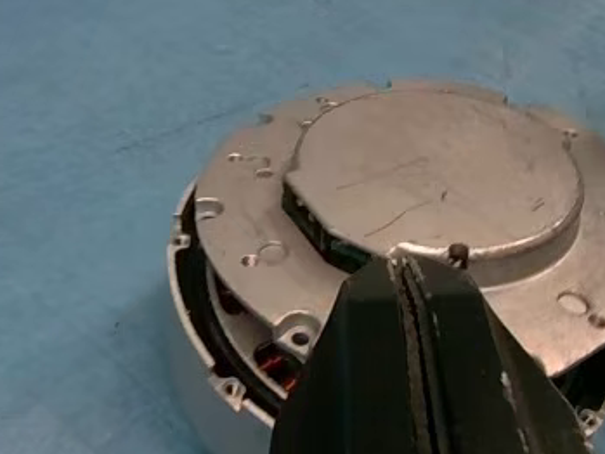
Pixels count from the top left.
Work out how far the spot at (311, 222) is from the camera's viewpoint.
It's about 11.6cm away.
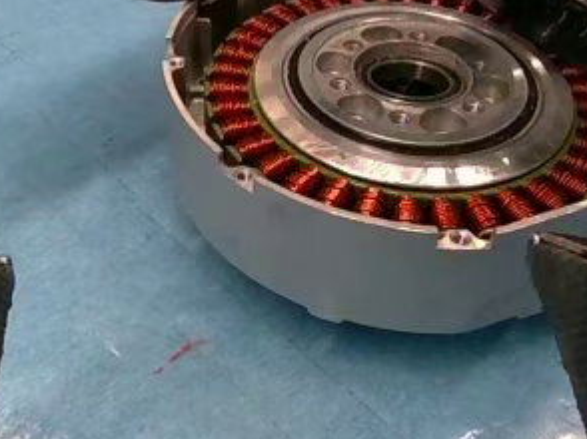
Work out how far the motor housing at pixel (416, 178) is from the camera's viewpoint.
It's about 12.9cm away.
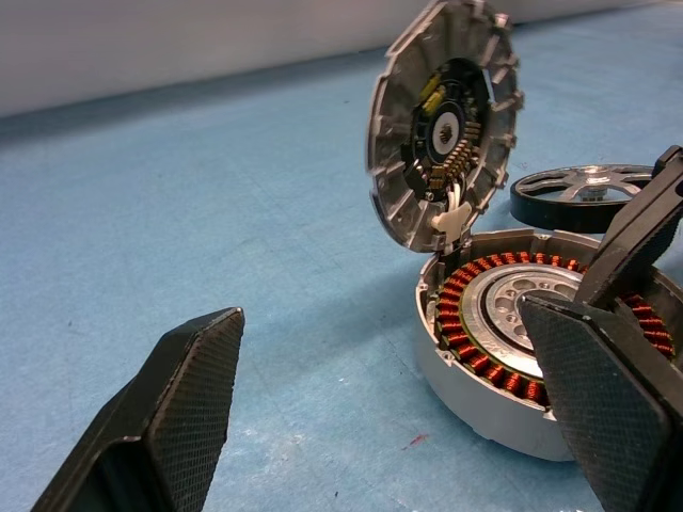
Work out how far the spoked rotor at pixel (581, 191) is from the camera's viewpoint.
It's about 22.0cm away.
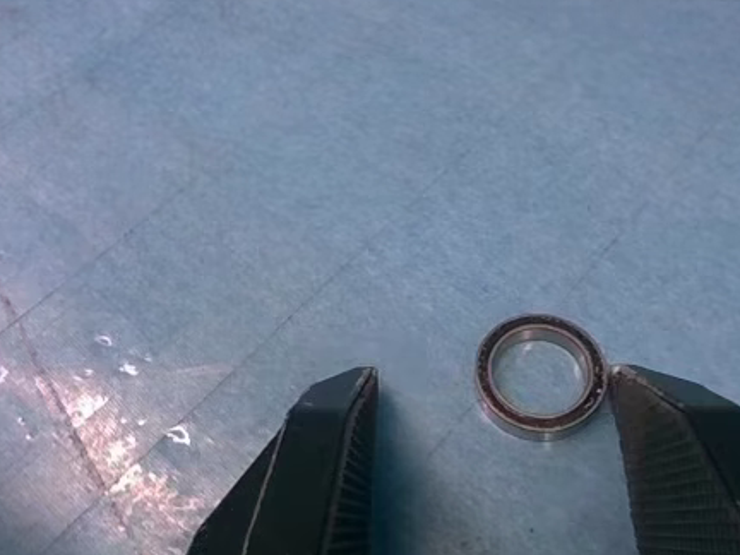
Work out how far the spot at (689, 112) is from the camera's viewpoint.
It's about 14.5cm away.
